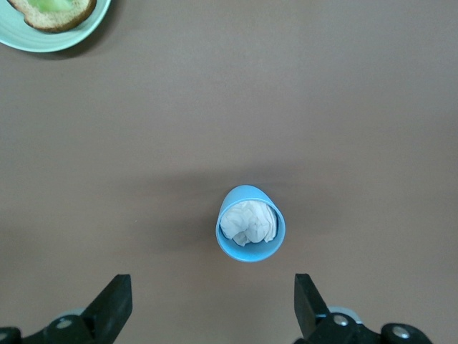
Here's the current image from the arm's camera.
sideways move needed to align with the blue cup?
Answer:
3.7 centimetres to the right
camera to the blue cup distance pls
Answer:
33.7 centimetres
